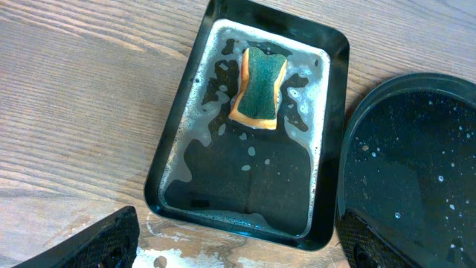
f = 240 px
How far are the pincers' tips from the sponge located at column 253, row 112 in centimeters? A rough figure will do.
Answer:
about 18 centimeters
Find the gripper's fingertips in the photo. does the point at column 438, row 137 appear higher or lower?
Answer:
higher
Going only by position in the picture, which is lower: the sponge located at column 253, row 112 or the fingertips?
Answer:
the fingertips
